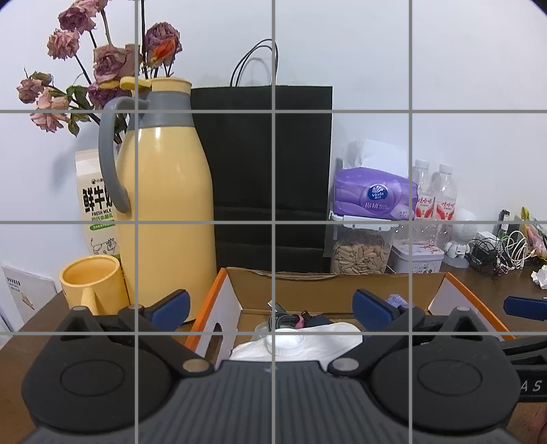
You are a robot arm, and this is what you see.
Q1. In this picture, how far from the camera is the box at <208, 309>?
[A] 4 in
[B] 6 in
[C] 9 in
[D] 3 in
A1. C

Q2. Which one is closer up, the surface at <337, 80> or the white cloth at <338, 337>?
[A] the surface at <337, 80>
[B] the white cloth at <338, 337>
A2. B

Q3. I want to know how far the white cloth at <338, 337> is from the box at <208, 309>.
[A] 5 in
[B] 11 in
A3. A

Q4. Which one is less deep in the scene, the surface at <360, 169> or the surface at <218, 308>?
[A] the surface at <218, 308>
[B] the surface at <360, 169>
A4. A

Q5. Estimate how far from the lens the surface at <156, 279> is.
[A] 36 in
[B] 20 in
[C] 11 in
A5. C

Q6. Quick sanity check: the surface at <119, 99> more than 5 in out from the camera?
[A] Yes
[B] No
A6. A

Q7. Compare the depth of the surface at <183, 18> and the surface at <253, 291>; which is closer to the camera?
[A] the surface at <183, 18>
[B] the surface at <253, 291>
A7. B

